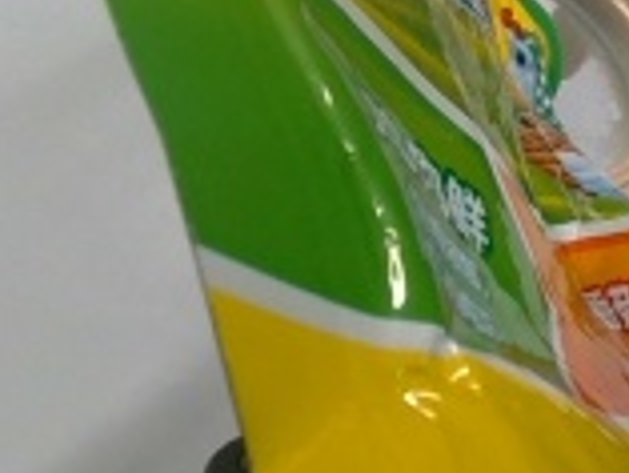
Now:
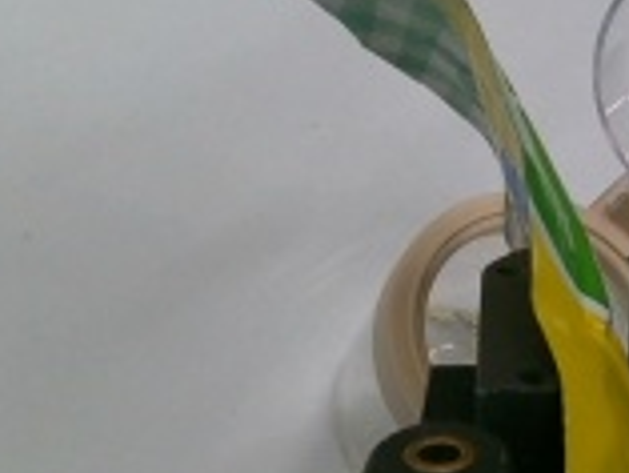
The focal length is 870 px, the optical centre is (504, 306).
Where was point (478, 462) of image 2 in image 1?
on the gripper
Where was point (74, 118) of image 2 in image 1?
out of view
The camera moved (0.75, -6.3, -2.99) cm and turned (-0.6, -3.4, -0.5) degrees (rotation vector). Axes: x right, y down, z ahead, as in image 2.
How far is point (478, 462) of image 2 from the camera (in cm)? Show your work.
Match in image 1: it moves with the camera, so can't triangulate
Depth by eye ≈ 7.4 cm
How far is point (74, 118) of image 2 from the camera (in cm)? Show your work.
Match in image 1: out of view, so can't triangulate
Depth by eye ≈ 29.4 cm
